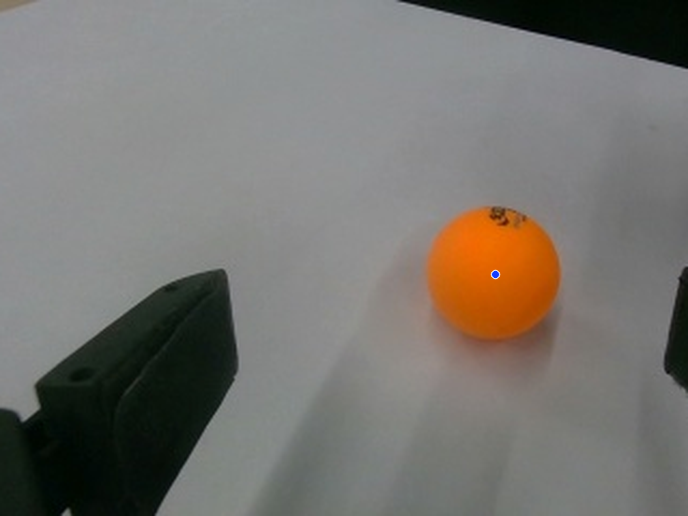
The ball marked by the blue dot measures 3.8 centimeters across.
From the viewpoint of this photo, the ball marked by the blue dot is 12.6 centimeters away.
